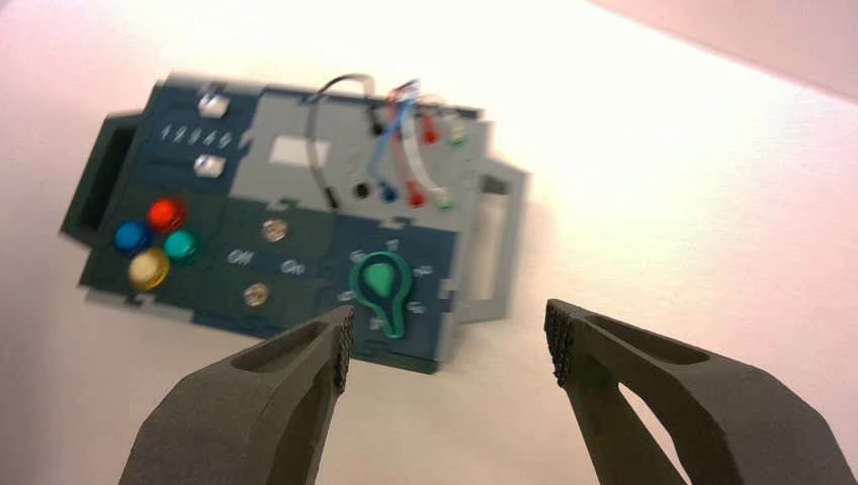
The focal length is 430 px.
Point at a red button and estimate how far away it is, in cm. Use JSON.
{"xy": [165, 217], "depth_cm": 35.8}
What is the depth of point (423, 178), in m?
0.354
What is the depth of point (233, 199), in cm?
36.6
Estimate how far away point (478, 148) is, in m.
0.356
